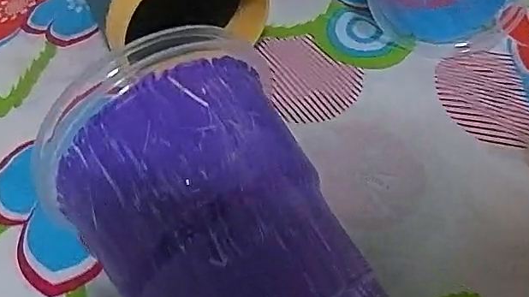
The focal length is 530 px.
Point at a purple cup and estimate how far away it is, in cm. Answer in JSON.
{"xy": [168, 158], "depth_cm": 11.1}
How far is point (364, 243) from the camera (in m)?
0.176
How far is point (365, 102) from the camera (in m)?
0.211
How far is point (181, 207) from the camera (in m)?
0.109
